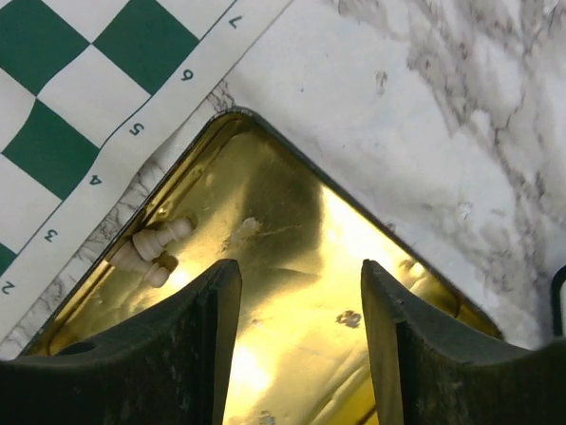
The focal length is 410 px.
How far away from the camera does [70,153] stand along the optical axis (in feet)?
0.704

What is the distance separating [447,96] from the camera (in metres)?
0.218

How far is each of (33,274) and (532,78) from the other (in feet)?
0.949

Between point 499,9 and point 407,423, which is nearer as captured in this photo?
point 407,423

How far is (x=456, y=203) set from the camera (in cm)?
22.7

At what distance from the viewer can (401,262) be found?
8.95 inches

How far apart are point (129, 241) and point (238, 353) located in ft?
0.280

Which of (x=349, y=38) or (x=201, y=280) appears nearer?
(x=201, y=280)

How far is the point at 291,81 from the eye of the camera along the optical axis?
0.706 feet

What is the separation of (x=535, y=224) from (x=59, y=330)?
0.273 m

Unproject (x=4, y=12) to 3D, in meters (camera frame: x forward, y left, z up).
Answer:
(0.203, 0.131, 0.094)

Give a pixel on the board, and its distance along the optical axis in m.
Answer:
(14, 99), 0.210 m

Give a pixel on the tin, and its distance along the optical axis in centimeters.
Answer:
(308, 222), 22.3 centimeters

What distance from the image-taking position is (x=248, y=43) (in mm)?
211

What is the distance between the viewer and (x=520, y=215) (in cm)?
22.9

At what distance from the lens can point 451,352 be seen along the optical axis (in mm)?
65

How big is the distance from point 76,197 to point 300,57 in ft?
0.446

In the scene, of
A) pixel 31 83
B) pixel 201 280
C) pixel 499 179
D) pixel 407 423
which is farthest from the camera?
pixel 499 179

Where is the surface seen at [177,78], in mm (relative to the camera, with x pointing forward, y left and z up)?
(212, 53, 67)
